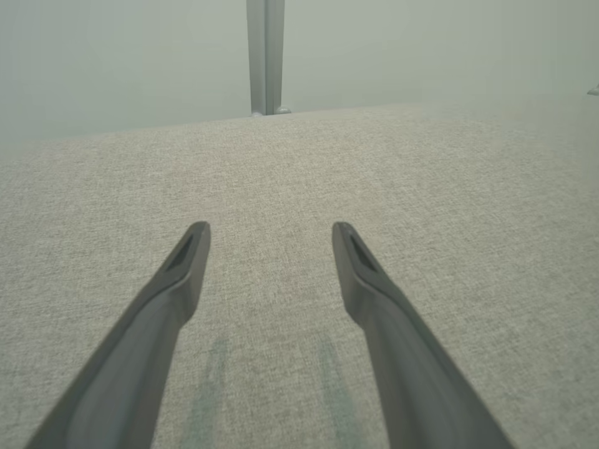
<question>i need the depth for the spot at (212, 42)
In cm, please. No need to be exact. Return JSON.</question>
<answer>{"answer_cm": 54}</answer>
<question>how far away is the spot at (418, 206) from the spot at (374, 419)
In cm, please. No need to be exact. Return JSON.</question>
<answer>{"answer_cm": 14}</answer>
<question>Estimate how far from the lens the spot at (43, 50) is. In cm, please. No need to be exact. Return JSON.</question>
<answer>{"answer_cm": 45}</answer>
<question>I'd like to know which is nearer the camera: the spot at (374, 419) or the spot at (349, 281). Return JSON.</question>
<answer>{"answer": "spot at (349, 281)"}</answer>
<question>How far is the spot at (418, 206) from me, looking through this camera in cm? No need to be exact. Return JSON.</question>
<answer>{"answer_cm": 22}</answer>
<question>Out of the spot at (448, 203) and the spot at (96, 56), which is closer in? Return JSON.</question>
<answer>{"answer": "spot at (448, 203)"}</answer>
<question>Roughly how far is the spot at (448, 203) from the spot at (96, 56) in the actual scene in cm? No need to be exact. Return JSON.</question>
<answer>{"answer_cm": 60}</answer>
